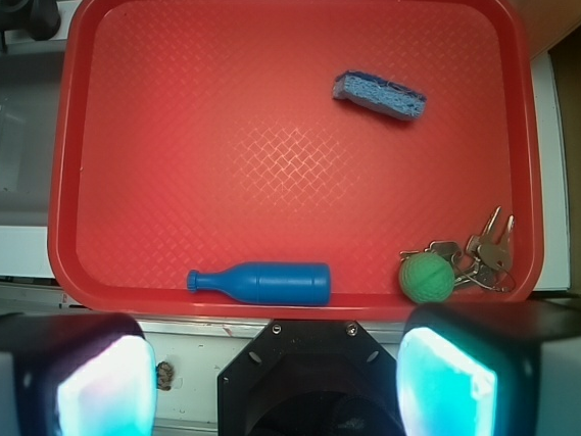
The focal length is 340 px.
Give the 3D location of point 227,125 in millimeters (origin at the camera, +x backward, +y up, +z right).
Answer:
(-299, 84, -57)

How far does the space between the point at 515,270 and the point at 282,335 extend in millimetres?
205

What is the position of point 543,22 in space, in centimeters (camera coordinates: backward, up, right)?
(-28.3, 17.3, 22.7)

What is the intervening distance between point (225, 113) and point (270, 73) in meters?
0.056

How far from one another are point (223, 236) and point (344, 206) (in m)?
0.108

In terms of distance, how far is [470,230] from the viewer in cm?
29.5

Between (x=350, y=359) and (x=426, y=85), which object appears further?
(x=426, y=85)

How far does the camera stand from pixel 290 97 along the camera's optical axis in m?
0.304

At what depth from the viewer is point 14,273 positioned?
11.23 inches

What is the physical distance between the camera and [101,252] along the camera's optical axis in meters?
0.285

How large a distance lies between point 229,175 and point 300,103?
91 millimetres

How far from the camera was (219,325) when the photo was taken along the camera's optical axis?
0.946 feet

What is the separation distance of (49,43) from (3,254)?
215 mm

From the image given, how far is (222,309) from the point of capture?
0.273 m

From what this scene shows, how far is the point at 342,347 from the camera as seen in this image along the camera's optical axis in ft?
0.882

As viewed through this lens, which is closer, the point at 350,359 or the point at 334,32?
the point at 350,359

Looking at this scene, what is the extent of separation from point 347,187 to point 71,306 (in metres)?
0.270

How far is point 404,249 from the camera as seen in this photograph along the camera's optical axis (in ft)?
0.961

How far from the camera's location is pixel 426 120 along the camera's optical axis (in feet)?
1.005

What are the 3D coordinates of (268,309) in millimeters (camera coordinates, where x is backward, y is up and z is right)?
(-274, -75, -18)
